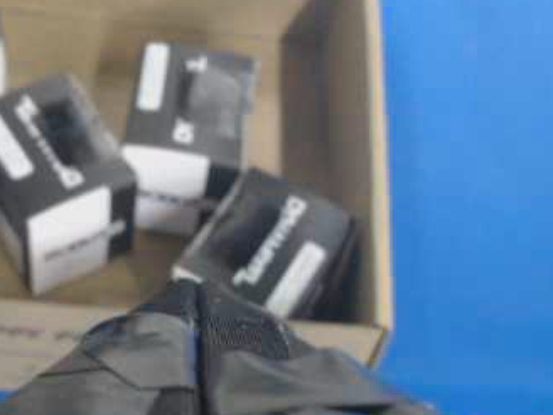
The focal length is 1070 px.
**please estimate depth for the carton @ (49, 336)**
37.3 cm.

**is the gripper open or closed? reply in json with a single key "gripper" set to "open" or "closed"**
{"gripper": "closed"}

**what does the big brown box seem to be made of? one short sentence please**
it looks like it's made of cardboard.

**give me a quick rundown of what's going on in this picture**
a few small black and white boxes with light lettering are sitting inside a bigger open brown box. the box rests on a bright blue surface, and a dark gripper reaches in from the bottom of the view. the image is pretty blurry.

